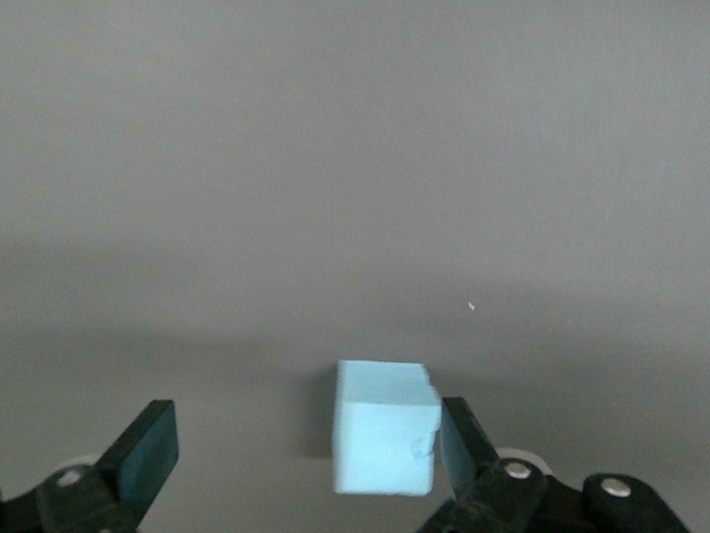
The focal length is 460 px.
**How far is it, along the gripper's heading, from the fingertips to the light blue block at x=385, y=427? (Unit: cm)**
Looking down the gripper's axis, the fingertips are behind the light blue block at x=385, y=427 by 11 centimetres.

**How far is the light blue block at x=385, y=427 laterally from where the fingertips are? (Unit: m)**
Measured sideways from the fingers, the position of the light blue block at x=385, y=427 is 0.04 metres right.

